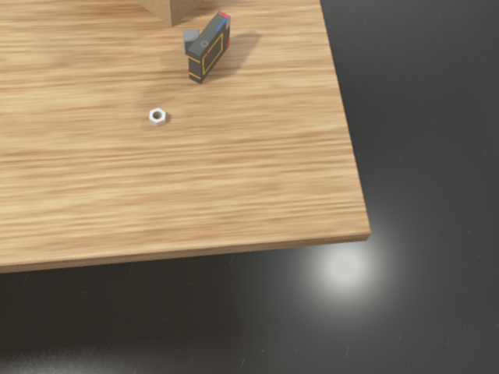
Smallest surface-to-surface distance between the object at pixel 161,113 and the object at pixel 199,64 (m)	0.066 metres
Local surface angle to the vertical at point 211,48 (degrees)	0 deg
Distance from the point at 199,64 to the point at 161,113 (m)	0.079 metres
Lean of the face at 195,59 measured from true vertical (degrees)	0 deg
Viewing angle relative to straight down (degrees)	26 deg
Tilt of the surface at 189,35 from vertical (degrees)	89 deg
